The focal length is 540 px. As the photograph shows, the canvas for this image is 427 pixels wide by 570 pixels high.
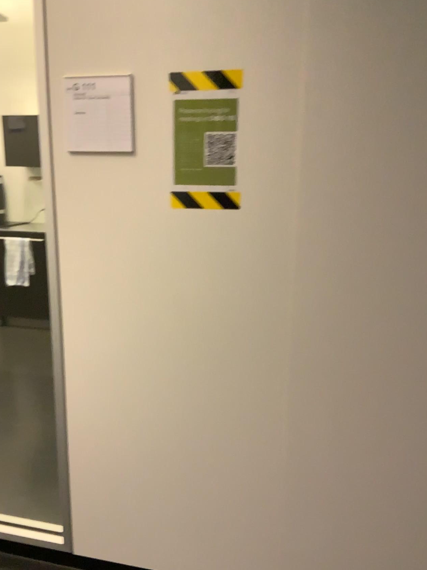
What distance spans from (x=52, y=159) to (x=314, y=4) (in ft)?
2.84

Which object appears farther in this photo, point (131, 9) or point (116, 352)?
point (116, 352)

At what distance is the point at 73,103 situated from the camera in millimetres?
1613

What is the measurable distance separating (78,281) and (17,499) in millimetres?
1198

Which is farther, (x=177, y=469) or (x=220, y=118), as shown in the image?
(x=177, y=469)

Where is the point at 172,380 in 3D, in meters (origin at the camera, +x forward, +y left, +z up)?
(1.72, 0.13, -0.30)

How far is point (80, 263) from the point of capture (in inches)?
67.4

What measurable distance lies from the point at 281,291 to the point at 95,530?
1.11m

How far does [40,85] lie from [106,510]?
55.9 inches

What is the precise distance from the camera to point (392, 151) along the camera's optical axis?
4.67 feet

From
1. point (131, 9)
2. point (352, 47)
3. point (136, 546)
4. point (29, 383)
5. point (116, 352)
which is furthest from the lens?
point (29, 383)

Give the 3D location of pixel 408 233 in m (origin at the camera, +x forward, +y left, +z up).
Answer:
(1.45, -0.52, 0.14)

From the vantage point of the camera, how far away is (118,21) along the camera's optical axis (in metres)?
1.53

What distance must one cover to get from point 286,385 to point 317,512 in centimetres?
42

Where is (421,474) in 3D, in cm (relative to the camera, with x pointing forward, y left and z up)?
(159, -60, -55)

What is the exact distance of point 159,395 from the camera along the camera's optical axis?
175 cm

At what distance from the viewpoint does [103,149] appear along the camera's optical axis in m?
1.62

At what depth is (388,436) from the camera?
1586 millimetres

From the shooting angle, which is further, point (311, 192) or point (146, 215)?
point (146, 215)

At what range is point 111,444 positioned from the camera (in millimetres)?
1828

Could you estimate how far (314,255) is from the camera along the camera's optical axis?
153cm

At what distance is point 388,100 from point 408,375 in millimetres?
741

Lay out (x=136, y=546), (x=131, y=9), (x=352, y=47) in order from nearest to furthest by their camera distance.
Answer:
1. (x=352, y=47)
2. (x=131, y=9)
3. (x=136, y=546)
